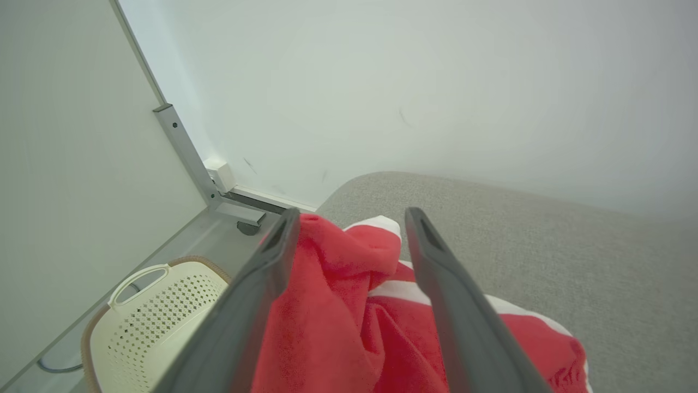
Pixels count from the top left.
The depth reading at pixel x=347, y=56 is 0.46 meters.
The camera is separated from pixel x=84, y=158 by 0.50 meters.
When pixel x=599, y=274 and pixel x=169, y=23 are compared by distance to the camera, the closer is pixel x=599, y=274.
